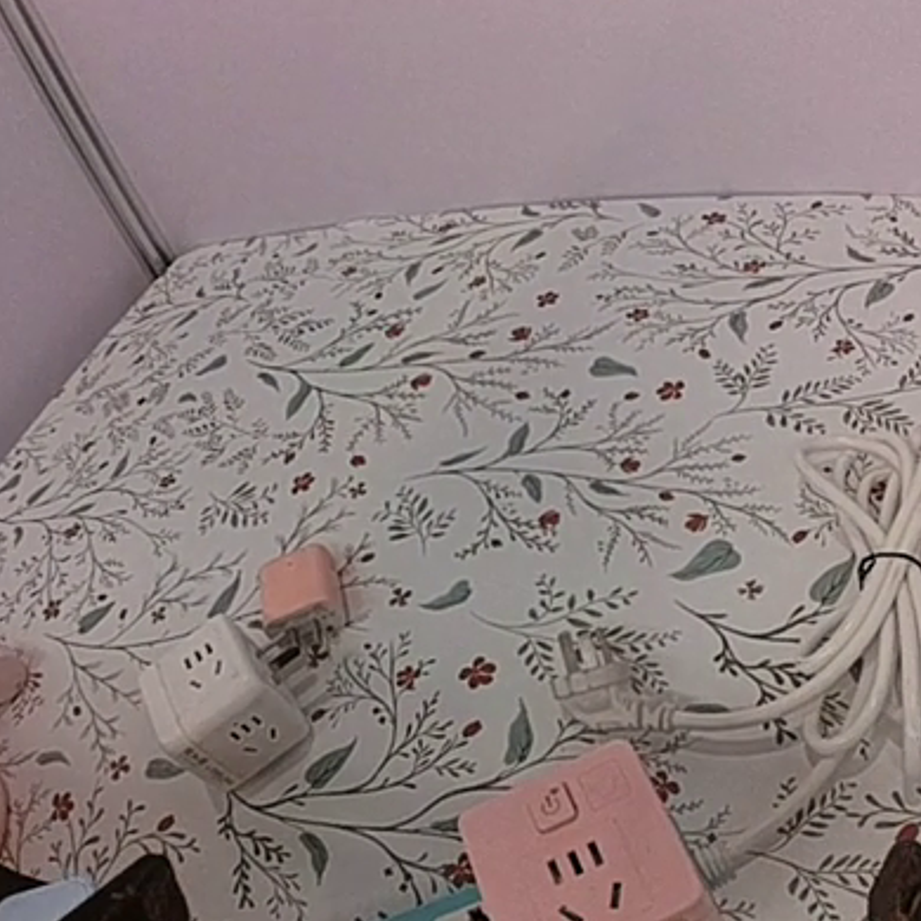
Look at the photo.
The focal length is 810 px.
Question: If you set aside whichever of the white cube socket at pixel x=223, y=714 and the plug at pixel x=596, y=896 is farther from the camera, is the plug what remains?
Answer: Yes.

Question: The arm must reach the white cube socket, starting from the plug; which direction across the image is that, left or right?
Answer: Left.

Question: If the gripper slid straight sideways into the white cube socket, which side of the white cube socket, as the camera sees it, would take the hit, left or right?
Answer: Right.

Question: Scrolling through this picture from its lower end, which of the white cube socket or the plug do you come across first?
Answer: The plug.

Question: Rejecting the object shown higher in the frame, which of the white cube socket or the plug would be chosen?
Answer: The plug.

